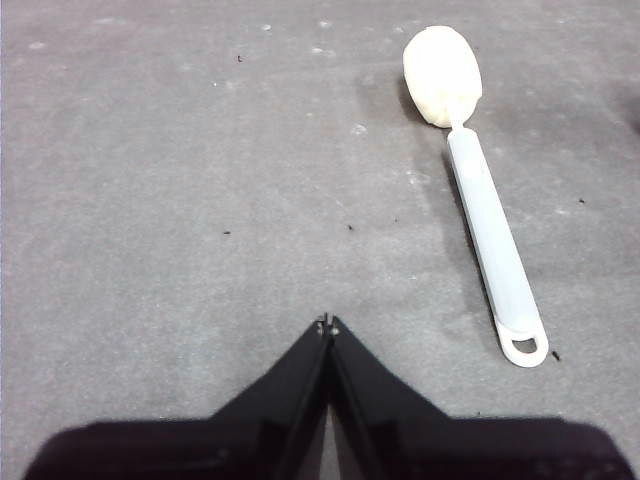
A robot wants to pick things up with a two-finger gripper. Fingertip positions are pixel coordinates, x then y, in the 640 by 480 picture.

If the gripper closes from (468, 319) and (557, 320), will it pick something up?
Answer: No

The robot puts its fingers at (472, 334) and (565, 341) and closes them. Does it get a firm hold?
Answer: No

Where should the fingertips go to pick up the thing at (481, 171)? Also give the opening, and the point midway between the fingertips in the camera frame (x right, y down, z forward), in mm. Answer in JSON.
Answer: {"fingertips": [[446, 225], [516, 224]], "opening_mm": 40, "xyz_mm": [89, -9, 264]}

